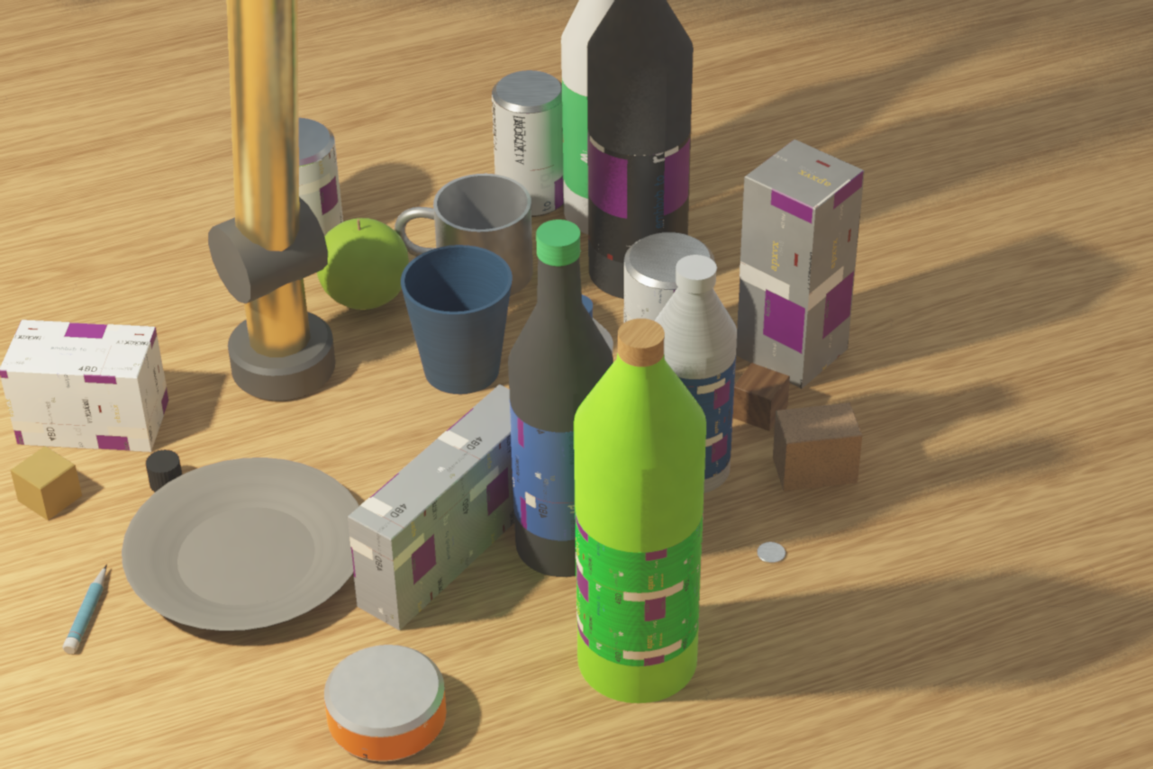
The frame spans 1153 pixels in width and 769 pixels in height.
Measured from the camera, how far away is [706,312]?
1635 millimetres

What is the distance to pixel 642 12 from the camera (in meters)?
1.76

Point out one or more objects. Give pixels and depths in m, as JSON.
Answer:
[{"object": "plate", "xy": [240, 544], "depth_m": 1.695}, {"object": "cup", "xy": [458, 337], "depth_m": 1.776}]

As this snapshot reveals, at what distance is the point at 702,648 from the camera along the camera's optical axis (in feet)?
5.30

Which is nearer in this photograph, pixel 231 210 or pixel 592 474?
pixel 592 474

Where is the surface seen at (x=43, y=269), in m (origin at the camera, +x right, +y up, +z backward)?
(-0.478, 0.103, -1.963)

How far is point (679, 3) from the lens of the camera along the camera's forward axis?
2293 mm

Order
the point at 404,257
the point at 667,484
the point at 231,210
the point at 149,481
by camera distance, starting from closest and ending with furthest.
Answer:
the point at 667,484, the point at 149,481, the point at 404,257, the point at 231,210

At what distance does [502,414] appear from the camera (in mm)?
1666

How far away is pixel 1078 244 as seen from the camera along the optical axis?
77.77 inches

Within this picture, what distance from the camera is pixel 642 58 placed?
176.5cm

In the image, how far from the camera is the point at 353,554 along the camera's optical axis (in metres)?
1.61

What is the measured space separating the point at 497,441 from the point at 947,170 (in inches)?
25.01

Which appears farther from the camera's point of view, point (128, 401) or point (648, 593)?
point (128, 401)

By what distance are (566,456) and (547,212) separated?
0.47 metres

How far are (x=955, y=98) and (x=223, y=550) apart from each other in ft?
2.93

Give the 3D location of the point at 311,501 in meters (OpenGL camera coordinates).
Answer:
(-0.209, -0.092, -1.720)

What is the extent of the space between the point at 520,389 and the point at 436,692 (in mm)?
223
